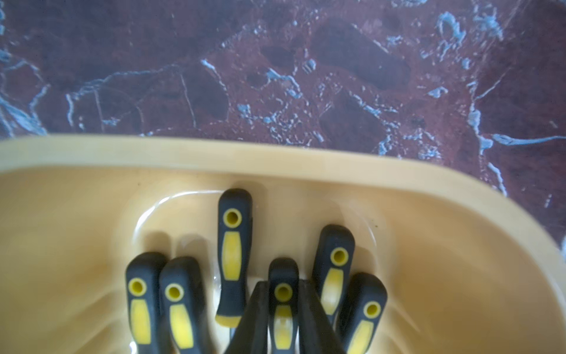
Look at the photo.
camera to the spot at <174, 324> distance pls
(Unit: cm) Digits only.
9.3
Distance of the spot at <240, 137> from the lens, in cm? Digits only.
10.3
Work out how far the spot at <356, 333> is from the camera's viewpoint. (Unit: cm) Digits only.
9.4
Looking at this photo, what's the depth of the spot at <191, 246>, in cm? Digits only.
10.3
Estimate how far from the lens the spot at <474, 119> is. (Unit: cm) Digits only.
10.5
